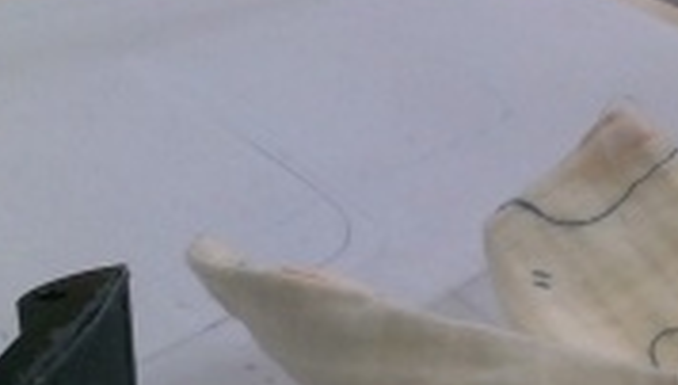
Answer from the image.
Guess how far the spot at (x=59, y=55) is from the lens. I need it in centimetres.
=> Approximately 35.2 cm.
Give the depth of the spot at (x=657, y=9) relative to the camera. I need it in centimetres.
=> The depth is 58.3 cm.
Check whether the distance from the camera to the spot at (x=577, y=184) exceeds 30 cm. Return a boolean.
=> False
which is deeper the spot at (x=558, y=116) or the spot at (x=676, y=74)
=> I think the spot at (x=676, y=74).
Compare the depth of the spot at (x=478, y=43) and the spot at (x=47, y=344). Which is farther?
=> The spot at (x=478, y=43) is the farther one.
